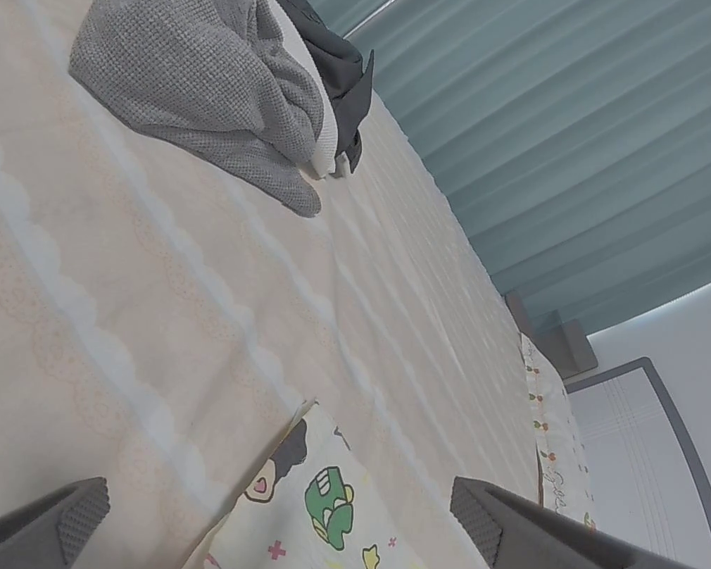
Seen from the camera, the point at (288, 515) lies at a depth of 15.4 centimetres.
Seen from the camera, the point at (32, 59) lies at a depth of 14.3 centimetres.
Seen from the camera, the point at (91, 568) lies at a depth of 8.2 centimetres.
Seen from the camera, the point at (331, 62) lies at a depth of 34.0 centimetres.
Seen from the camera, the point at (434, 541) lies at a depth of 27.7 centimetres.
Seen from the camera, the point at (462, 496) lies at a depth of 9.2 centimetres.
